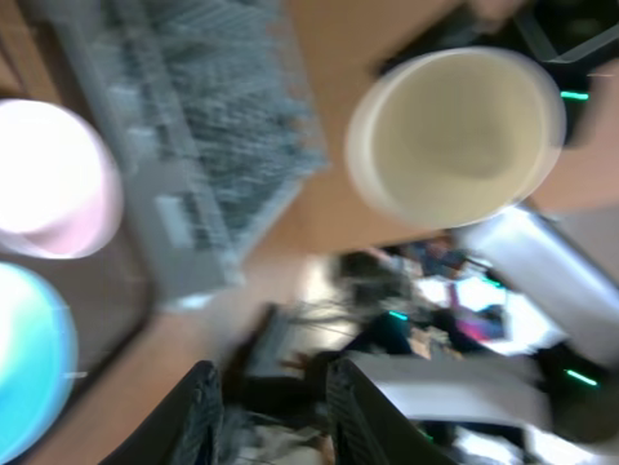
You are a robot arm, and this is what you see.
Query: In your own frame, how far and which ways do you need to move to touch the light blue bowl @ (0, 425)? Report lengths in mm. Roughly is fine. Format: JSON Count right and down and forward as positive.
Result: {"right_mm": -171, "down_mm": 155, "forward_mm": 113}
